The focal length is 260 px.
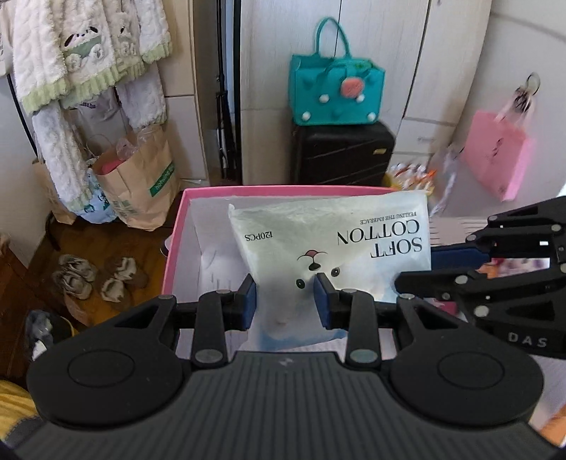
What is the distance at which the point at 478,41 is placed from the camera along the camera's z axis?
2.360 ft

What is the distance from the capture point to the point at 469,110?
0.95 metres

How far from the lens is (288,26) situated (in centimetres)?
71.6

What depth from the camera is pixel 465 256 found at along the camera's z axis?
0.452 feet

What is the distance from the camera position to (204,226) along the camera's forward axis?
26.0cm

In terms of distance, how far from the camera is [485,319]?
0.277ft

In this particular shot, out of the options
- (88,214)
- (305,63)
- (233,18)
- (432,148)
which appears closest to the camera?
(233,18)

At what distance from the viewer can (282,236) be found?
15.1 cm

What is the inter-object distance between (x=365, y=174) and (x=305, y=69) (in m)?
0.44

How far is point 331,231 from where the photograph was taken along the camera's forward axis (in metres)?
0.15

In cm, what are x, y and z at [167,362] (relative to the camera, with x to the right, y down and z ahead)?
(-2.8, 3.5, 5.3)

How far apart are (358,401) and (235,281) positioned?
253 millimetres

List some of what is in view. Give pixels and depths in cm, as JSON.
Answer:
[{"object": "cotton pack", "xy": [318, 241], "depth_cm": 15.3}, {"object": "wooden floor", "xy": [117, 244], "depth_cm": 105.7}, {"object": "pink box", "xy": [173, 248], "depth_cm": 18.7}, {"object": "brown paper bag", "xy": [142, 184], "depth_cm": 84.2}, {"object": "black suitcase", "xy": [341, 152], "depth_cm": 84.9}]

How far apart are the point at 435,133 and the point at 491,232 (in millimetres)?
1212

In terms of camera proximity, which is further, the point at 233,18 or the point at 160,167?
the point at 160,167

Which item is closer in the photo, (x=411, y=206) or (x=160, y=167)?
(x=411, y=206)

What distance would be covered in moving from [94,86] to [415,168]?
137.6 centimetres

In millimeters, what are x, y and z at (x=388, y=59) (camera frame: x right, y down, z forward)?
(398, -608, 822)
